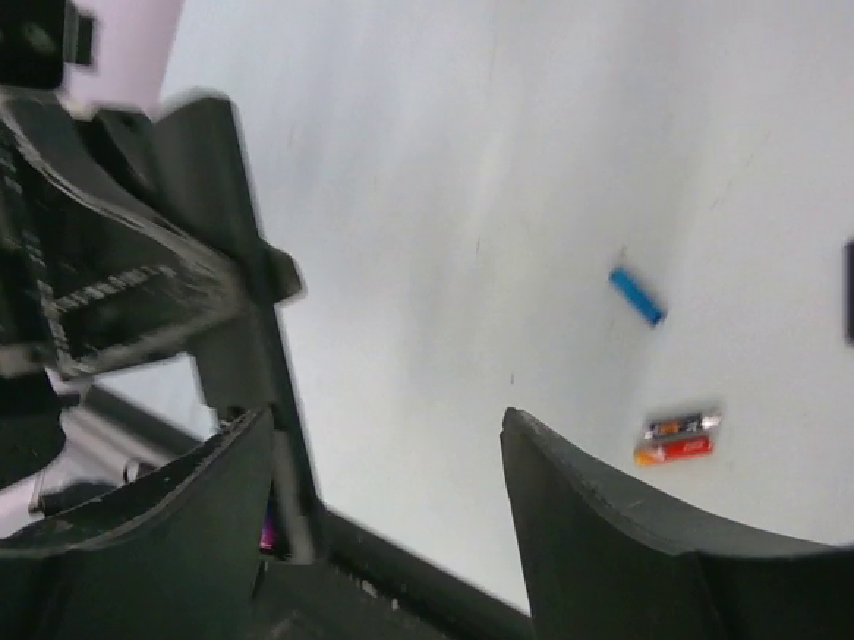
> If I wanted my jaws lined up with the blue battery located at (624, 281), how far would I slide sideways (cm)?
right by 14.8
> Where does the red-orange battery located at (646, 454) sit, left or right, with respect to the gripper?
right
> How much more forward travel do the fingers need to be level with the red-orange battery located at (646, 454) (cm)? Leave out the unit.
8.9
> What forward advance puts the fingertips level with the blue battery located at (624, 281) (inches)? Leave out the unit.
7.1
